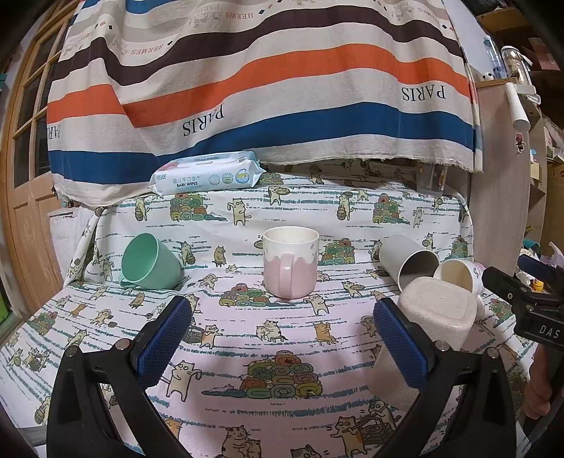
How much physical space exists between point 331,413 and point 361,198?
366 millimetres

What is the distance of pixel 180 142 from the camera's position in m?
0.42

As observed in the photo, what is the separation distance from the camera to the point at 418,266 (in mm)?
337

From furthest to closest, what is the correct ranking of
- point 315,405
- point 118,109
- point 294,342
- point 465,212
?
point 465,212 > point 118,109 > point 294,342 > point 315,405

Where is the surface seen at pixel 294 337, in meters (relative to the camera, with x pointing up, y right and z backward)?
(-0.120, 0.016, -0.236)

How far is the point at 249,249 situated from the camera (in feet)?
1.33

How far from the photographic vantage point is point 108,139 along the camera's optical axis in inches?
11.38

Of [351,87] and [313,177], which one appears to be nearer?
[351,87]

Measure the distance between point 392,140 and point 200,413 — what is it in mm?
502

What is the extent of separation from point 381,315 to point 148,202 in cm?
41.2

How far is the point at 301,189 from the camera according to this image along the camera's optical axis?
0.39 metres

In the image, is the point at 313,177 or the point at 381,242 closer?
the point at 381,242

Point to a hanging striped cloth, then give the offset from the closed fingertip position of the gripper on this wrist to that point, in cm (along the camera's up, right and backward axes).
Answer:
(264, 88), offset (33.1, -3.2, -23.3)

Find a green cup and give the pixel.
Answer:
(152,262)

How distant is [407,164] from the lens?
547 mm

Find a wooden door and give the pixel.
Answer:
(25, 176)

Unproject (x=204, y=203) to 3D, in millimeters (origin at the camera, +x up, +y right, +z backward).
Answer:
(58, -137, -372)

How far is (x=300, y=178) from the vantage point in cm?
47.5

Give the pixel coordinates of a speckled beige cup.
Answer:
(435, 313)

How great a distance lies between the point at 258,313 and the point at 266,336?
47mm

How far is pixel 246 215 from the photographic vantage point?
383 mm
